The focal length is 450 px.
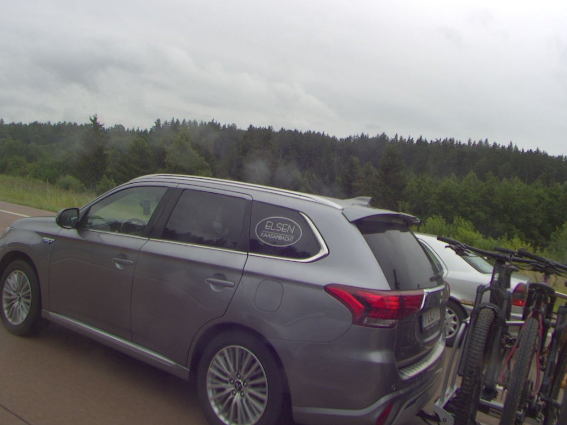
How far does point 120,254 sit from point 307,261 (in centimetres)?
165

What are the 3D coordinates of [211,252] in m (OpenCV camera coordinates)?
(-0.53, 0.28, 3.29)

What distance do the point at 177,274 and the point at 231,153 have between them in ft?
209

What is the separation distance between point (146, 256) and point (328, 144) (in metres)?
57.0

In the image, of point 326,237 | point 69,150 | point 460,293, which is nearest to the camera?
point 460,293

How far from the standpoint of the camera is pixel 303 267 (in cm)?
278

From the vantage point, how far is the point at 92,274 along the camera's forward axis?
11.9 feet

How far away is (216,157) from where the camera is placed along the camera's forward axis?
234 ft

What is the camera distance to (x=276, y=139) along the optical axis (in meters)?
55.7

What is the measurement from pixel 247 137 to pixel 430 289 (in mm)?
66815

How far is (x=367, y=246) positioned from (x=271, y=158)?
175ft

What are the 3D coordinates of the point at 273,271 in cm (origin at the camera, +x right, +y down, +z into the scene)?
(-6, 35, 272)

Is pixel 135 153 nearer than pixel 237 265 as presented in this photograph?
No

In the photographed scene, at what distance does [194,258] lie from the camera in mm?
3242

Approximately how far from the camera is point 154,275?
10.9 feet

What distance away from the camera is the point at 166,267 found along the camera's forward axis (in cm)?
334

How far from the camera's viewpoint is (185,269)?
3.15m

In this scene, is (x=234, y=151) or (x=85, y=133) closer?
(x=234, y=151)

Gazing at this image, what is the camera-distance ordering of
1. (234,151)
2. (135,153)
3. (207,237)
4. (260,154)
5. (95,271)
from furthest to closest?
1. (135,153)
2. (234,151)
3. (260,154)
4. (95,271)
5. (207,237)

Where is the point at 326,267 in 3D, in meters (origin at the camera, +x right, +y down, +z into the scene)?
(0.26, 0.32, 2.74)

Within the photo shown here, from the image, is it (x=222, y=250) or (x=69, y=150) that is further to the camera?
(x=69, y=150)

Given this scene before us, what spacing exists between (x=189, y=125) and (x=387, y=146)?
24234 millimetres

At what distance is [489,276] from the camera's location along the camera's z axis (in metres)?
2.21
